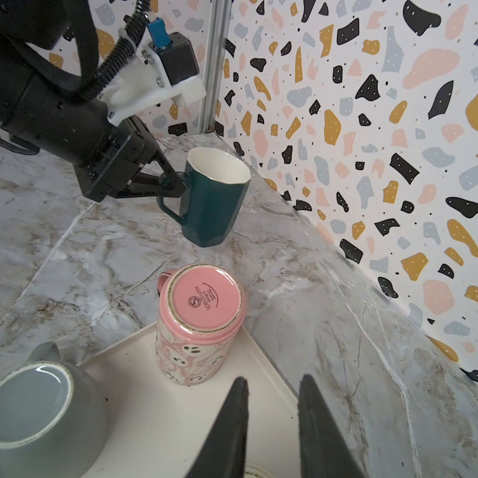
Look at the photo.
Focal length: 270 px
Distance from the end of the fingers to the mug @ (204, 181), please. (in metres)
0.259

